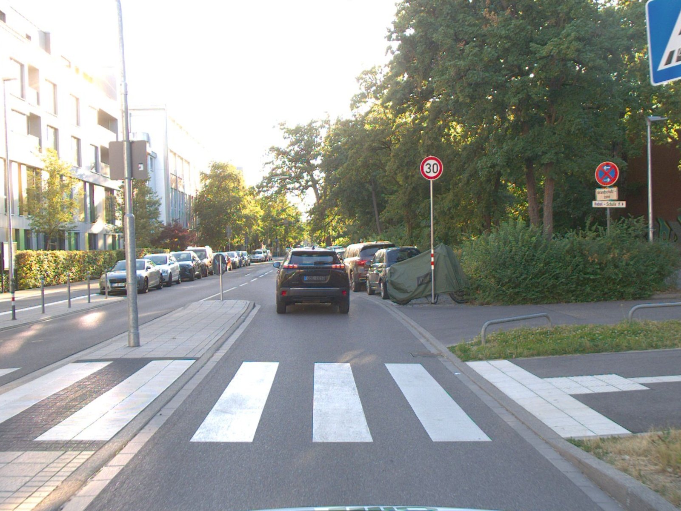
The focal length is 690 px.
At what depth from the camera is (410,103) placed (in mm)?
28317

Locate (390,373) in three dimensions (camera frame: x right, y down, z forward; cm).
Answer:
(64, 145, 887)

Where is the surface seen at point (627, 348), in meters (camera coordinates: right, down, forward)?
(4.18, 1.28, 9.97)

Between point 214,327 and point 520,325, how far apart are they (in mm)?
5899

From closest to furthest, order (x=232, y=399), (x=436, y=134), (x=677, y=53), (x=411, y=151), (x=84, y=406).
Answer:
1. (x=677, y=53)
2. (x=84, y=406)
3. (x=232, y=399)
4. (x=436, y=134)
5. (x=411, y=151)

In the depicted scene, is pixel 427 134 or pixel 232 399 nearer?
pixel 232 399

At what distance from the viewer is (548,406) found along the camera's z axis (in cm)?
683

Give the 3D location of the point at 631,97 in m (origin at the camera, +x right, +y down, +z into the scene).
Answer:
(8.24, -4.26, 19.33)

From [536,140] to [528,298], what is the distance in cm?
403

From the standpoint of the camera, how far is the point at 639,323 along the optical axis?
451 inches

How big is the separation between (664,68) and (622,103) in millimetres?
15676

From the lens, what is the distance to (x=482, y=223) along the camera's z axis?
1029 inches

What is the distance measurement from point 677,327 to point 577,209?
3165 centimetres

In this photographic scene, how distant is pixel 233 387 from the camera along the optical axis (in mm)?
7891

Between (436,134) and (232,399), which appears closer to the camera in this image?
(232,399)

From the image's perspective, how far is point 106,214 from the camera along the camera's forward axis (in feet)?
185

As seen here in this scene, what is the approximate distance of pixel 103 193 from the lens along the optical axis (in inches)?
2227

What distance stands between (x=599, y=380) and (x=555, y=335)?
118 inches

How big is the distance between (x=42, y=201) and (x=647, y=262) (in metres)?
32.6

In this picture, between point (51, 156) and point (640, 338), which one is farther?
point (51, 156)

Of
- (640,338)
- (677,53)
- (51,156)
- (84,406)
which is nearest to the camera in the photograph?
(677,53)

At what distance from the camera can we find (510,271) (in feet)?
56.3

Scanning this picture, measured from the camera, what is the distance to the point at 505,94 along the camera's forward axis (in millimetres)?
17357
